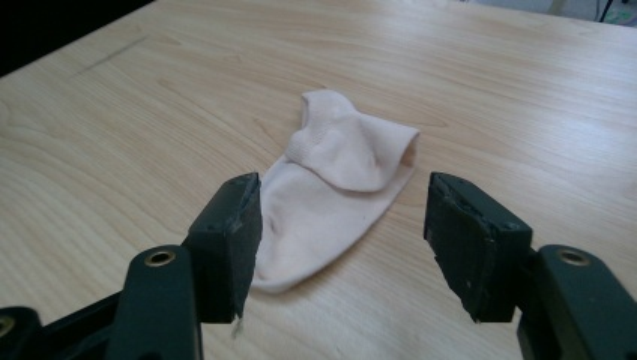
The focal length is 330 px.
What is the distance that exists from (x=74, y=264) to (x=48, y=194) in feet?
0.228

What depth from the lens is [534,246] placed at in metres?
0.158

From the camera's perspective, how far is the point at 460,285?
3.23 inches

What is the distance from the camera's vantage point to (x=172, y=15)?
379 mm

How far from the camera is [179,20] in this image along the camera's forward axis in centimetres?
36.9

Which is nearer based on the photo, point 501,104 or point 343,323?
point 343,323

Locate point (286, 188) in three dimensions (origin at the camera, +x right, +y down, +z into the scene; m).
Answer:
(-0.019, 0.005, 0.196)

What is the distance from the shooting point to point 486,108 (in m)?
0.225

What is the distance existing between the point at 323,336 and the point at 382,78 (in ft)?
0.641

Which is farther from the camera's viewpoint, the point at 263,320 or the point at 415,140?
the point at 415,140

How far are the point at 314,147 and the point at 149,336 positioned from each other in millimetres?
159

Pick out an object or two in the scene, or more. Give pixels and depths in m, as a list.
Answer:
- sock (331, 197): 0.191 m

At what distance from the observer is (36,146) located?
0.823ft

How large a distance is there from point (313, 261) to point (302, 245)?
0.011 metres

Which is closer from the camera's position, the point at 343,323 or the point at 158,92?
the point at 343,323

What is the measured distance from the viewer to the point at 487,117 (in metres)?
0.219

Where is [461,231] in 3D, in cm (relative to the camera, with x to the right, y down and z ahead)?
(3.5, 1.3, 8.0)

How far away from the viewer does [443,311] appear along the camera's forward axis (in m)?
0.145
